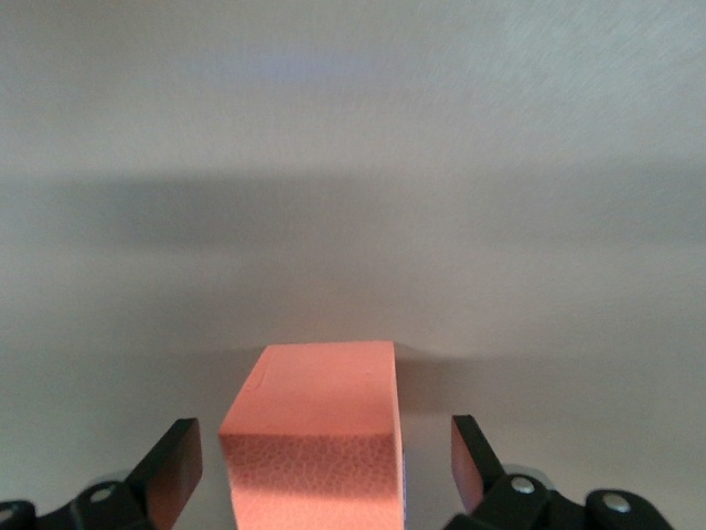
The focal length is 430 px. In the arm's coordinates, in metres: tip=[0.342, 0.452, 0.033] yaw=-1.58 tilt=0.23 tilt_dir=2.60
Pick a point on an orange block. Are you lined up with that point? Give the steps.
Orange block: pixel (310, 435)
Spot straight below the gripper: (327, 422)
Gap right in the picture ≈ 0.000 m
Gap up in the picture ≈ 0.018 m (as if seen from straight overhead; perspective puts the point's pixel below the landing spot)
Picture right, in the arm's axes = (cos(yaw), sin(yaw)) = (cos(-1.58), sin(-1.58)) = (-0.009, -1.000)
Picture up, in the arm's axes = (-sin(yaw), cos(yaw)) = (1.000, -0.009)
Move = gap right × picture right + gap up × picture up = 0.000 × (-0.009, -1.000) + 0.018 × (1.000, -0.009) = (0.018, 0.000) m
Target = tip + move = (0.342, 0.452) + (0.018, 0.000) = (0.360, 0.452) m
Length of the move = √(0.018² + 0.000²) = 0.018 m
Lined up (within 0.02 m)? 0.018 < 0.02, so yes
